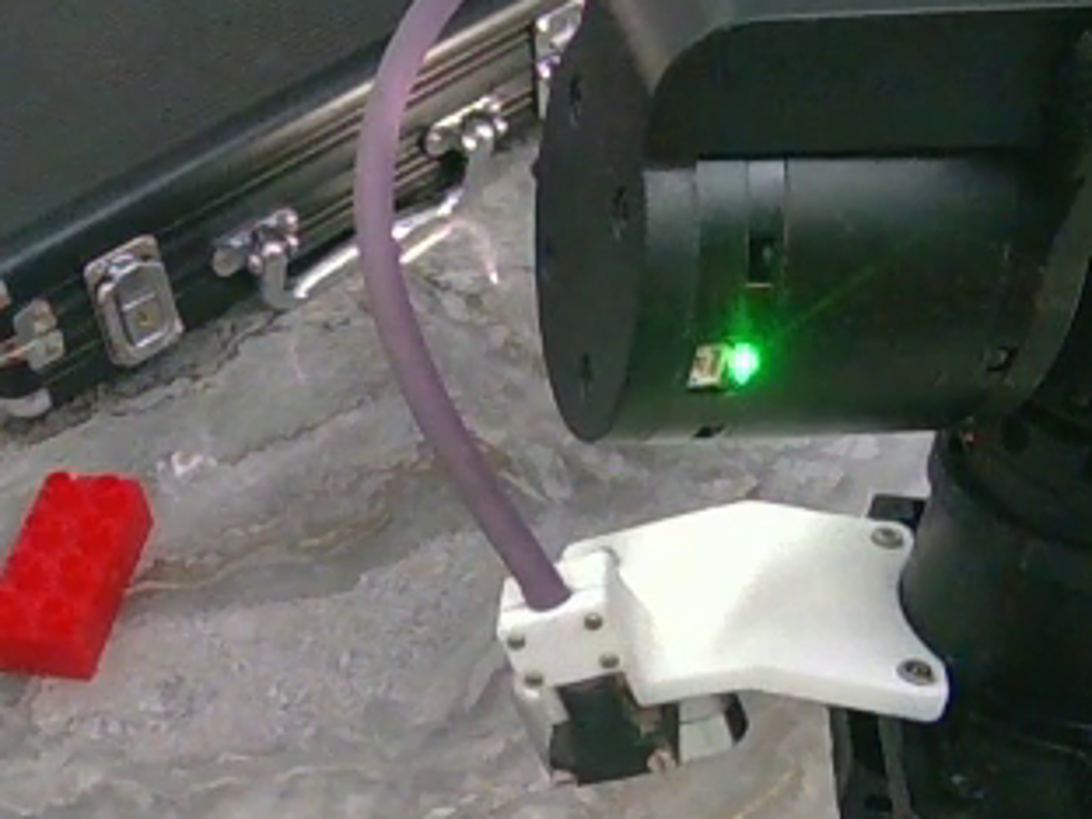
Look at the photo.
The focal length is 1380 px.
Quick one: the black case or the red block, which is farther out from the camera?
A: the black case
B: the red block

A

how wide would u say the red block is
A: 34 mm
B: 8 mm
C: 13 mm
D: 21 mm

A

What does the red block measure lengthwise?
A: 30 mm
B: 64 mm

B

